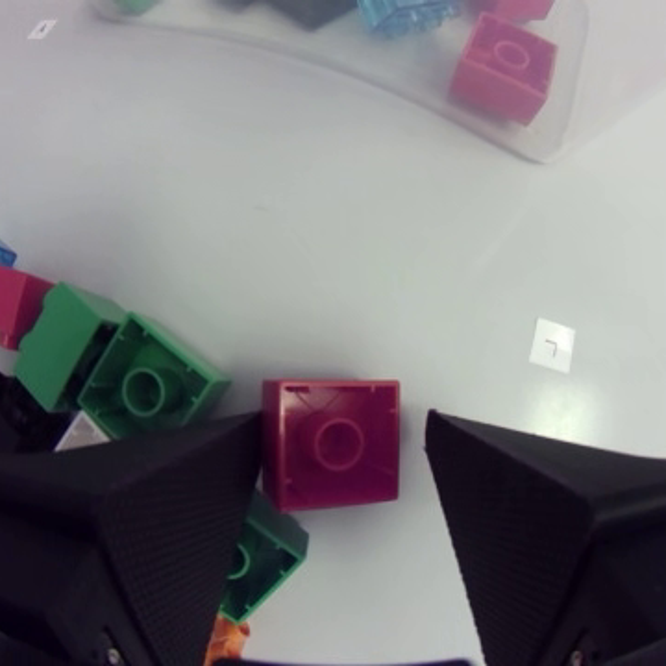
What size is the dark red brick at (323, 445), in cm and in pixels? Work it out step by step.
Physical size ≈ 3.6 cm
Opposite edges: (265, 445), (398, 445)
Apparent size = 398 − 265 = 133 px
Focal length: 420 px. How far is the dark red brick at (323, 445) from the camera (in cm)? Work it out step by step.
Depth = focal length × physical size ÷ apparent size = 420 × 3.6 ÷ 133 = 11.4 cm
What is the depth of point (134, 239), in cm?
12.9
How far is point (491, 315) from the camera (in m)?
0.129
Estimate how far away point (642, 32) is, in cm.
6.1
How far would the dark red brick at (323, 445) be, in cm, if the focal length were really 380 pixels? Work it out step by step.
Depth = focal length × physical size ÷ apparent size = 380 × 3.6 ÷ 133 = 10.3 cm
